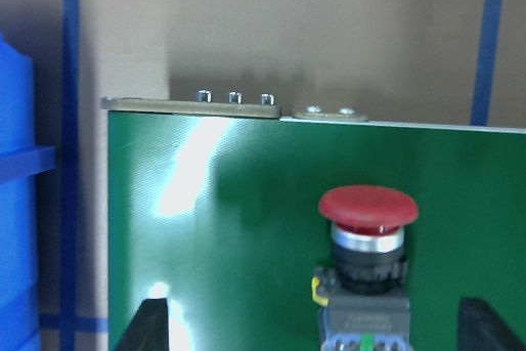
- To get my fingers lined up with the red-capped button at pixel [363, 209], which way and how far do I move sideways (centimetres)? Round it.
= right 2
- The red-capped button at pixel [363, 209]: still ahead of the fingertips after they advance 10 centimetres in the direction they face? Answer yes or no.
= no
